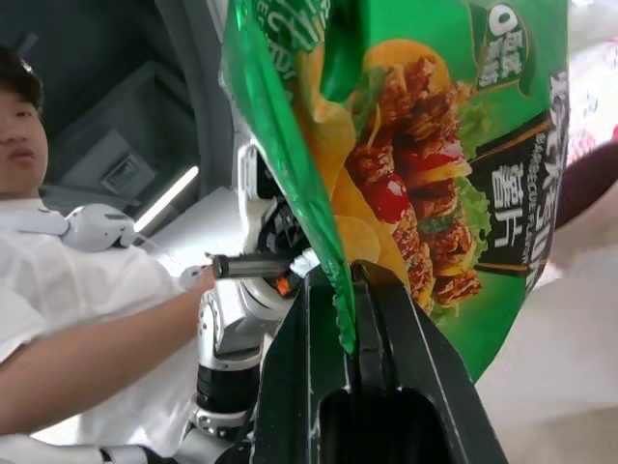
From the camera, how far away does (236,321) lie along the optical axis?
28.0cm

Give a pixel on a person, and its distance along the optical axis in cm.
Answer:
(58, 289), 56.8 cm

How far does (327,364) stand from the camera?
0.061 m

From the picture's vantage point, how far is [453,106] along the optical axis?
113mm

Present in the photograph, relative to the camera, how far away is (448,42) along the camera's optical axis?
0.105m

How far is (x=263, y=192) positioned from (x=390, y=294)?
0.179m

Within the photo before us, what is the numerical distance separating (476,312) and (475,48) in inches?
3.57

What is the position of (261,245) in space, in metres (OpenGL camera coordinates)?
(-0.027, -0.008, -0.237)

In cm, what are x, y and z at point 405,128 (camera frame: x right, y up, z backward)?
(2.9, 3.0, -10.9)

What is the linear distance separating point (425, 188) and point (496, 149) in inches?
1.27

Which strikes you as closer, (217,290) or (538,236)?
(538,236)

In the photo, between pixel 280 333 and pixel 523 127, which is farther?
pixel 523 127

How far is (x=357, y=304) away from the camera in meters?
0.071

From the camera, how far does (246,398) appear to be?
0.326 meters

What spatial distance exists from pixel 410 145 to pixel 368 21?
0.036 m

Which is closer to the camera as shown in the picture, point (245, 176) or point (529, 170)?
point (529, 170)

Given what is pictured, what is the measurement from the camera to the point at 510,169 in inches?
5.27

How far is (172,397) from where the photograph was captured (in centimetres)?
61.3
